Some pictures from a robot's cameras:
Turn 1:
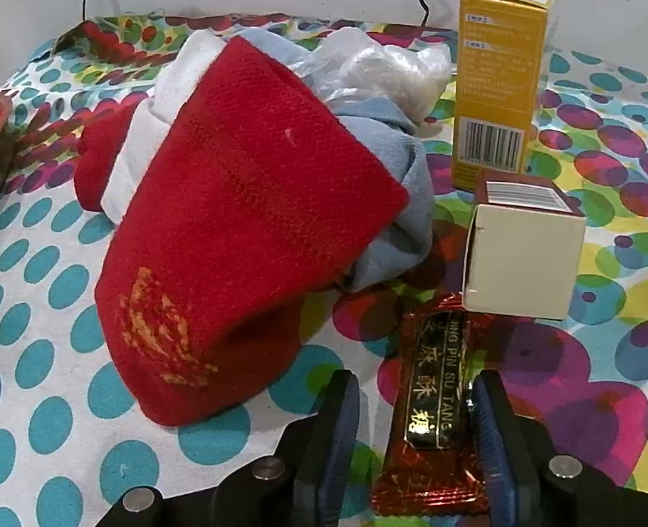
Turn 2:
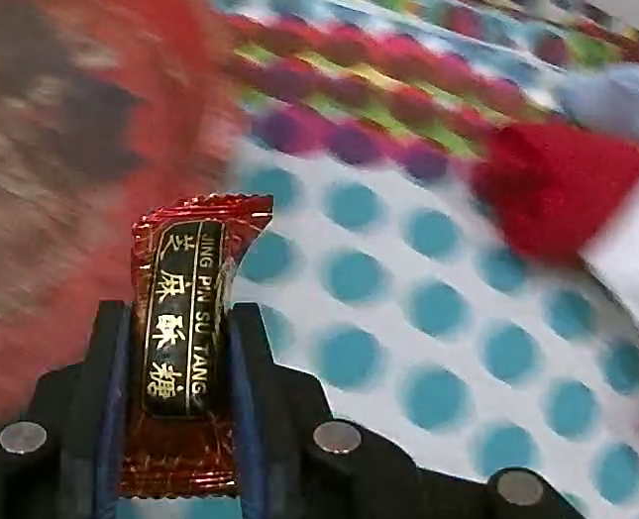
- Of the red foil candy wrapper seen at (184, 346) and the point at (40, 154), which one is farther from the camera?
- the point at (40, 154)
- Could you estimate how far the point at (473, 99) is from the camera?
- 30.3 cm
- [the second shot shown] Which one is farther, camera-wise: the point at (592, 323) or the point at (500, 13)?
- the point at (500, 13)
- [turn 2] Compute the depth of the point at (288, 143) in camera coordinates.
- 26.3 cm
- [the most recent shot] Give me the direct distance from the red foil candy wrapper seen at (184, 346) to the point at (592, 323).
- 19.0 cm
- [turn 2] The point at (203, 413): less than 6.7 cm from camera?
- no
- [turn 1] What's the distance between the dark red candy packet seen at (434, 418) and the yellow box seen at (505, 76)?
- 11.4 cm
